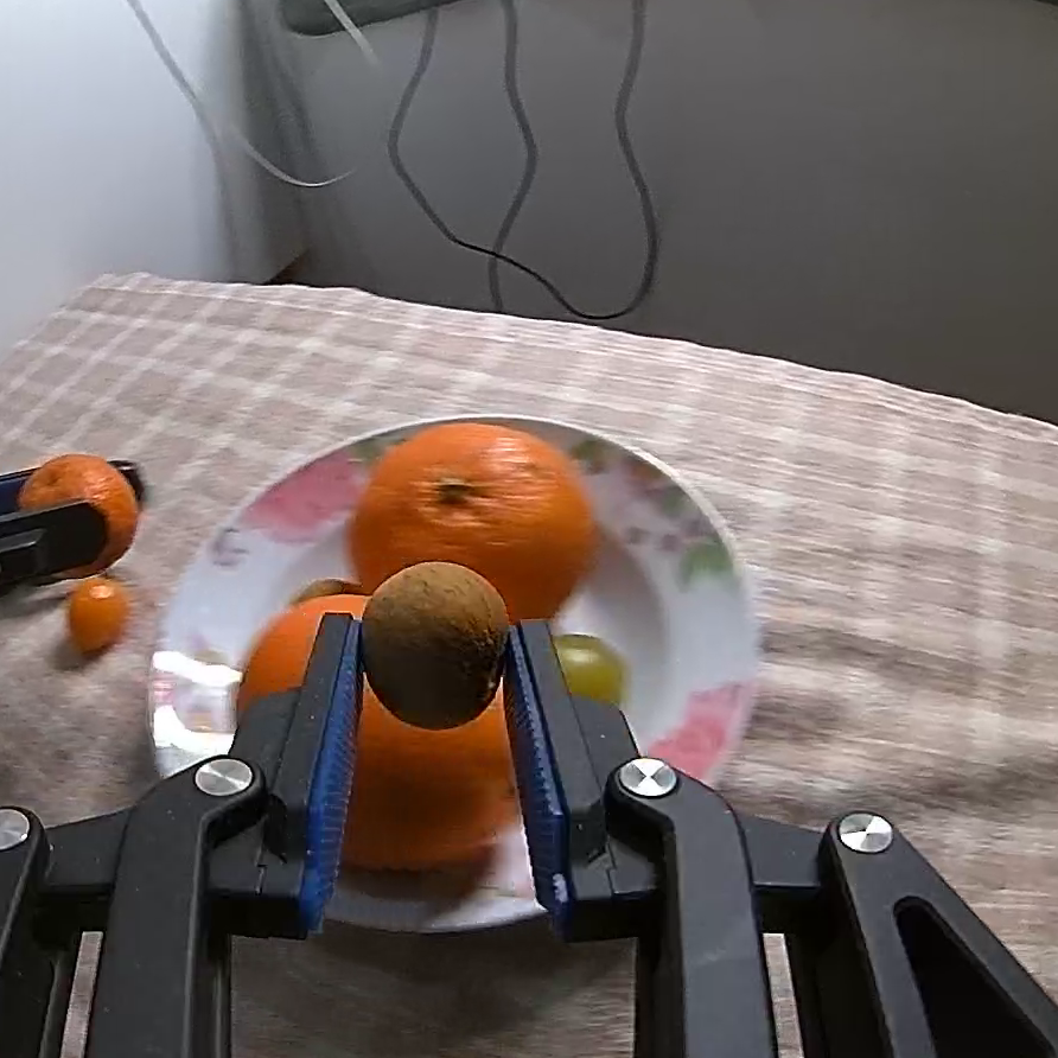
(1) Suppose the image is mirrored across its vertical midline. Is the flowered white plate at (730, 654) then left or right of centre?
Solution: left
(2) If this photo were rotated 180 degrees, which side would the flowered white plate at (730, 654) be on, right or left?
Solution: left
